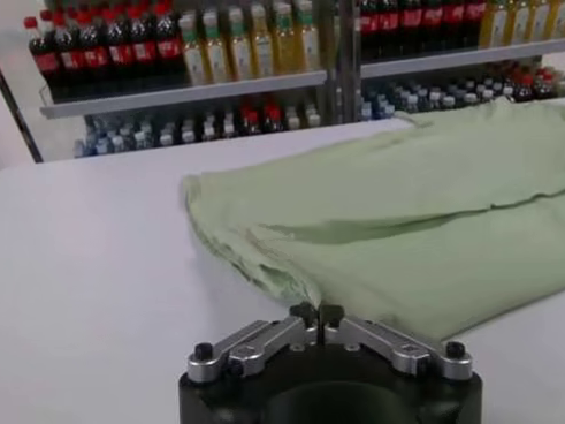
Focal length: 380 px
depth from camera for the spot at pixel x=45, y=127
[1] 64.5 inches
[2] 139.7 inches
1
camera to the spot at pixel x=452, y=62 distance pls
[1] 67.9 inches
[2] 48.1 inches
2
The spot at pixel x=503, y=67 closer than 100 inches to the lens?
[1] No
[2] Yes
2
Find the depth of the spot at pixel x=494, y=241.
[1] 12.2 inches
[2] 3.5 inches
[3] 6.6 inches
1
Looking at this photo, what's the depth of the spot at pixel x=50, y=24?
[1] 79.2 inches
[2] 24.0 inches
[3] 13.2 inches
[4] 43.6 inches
4
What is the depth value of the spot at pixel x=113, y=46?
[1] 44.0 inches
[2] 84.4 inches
1
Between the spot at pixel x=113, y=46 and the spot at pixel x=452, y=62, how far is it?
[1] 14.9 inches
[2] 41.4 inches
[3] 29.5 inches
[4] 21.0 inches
2
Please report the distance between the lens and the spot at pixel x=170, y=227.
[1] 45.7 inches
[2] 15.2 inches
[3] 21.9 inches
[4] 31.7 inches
2
